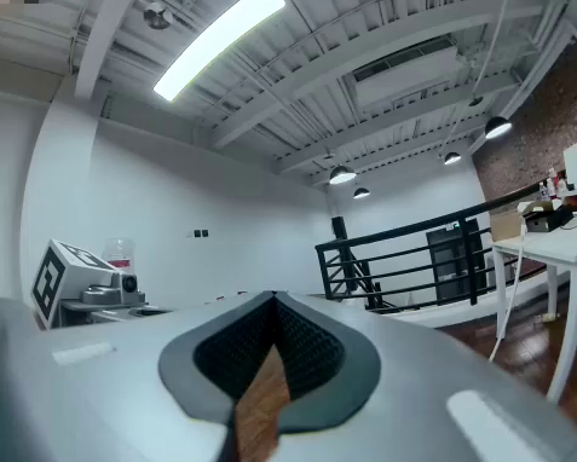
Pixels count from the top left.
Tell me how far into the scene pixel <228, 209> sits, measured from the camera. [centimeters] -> 271.1cm
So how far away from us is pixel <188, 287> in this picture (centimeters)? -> 199.9cm
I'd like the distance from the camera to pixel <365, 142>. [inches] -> 157.9in
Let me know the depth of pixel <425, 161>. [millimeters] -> 5411mm
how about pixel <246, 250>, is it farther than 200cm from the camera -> Yep
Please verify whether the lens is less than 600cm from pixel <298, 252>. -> Yep
